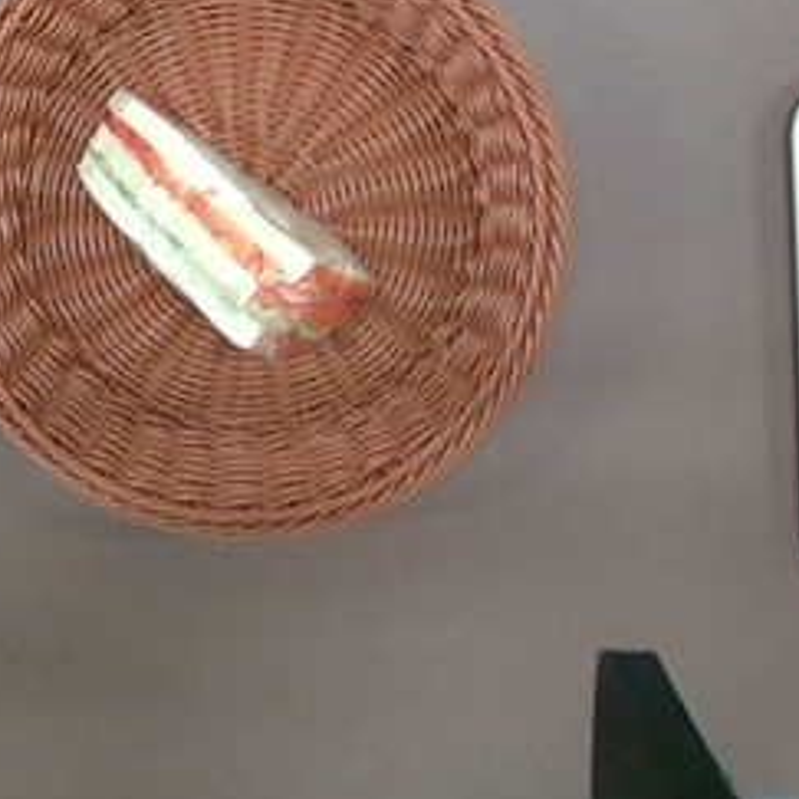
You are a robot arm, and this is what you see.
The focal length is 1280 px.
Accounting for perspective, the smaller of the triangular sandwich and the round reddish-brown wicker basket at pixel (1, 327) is the triangular sandwich.
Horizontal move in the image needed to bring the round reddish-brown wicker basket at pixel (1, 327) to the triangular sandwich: right.
